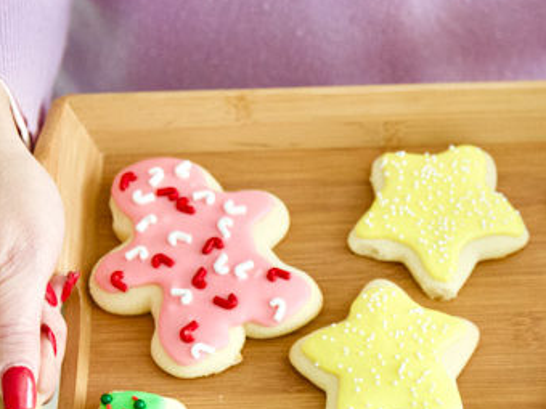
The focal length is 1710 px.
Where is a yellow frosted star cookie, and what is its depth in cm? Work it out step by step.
Pixel: (387, 368)
Endpoints: (304, 376), (472, 352)
Apparent size = √((472 − 304)² + (376 − 352)²) = 170 px
Real size ≈ 7.3 cm
Distance from the camera = focal length × real size / apparent size = 1710 × 7.3 / 170 = 73.4 cm
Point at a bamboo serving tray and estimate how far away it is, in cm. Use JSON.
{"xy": [506, 379], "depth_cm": 74.2}
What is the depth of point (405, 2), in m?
0.775
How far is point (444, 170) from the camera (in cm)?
79.2
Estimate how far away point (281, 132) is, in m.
0.801
